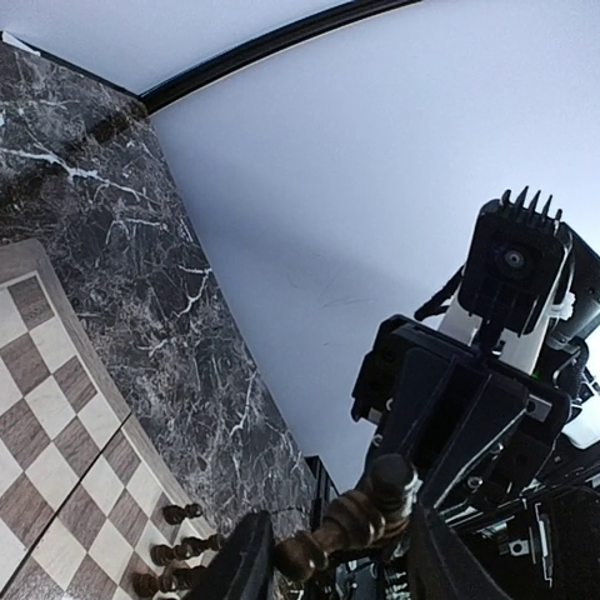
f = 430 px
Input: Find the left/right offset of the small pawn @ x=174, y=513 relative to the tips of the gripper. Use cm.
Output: 11.6 cm left.
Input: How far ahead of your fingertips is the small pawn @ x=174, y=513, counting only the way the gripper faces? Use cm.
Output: Roughly 12.1 cm.
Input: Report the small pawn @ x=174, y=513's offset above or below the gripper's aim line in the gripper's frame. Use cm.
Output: 16.0 cm down.
